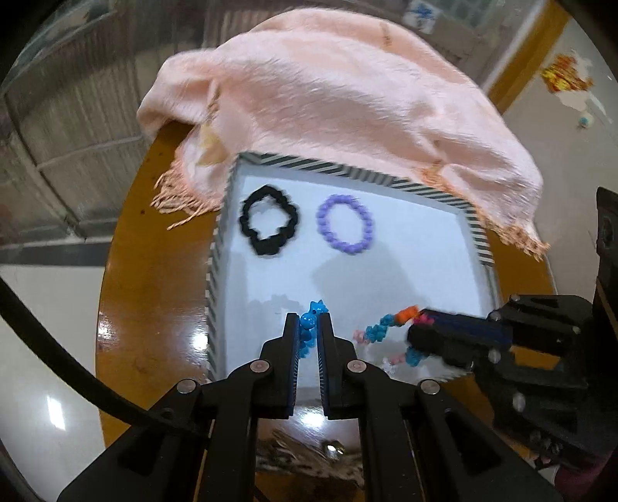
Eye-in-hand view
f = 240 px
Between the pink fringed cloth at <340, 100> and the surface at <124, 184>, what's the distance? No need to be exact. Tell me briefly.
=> It's about 87 cm.
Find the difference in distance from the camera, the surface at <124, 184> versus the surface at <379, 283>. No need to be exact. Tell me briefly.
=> 43 cm behind.
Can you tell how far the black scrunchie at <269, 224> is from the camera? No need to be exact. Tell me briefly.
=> 23 cm.
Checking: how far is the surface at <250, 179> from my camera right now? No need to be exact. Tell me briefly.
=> The camera is 24 cm from the surface at <250, 179>.
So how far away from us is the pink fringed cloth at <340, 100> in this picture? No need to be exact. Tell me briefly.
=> Around 23 cm.
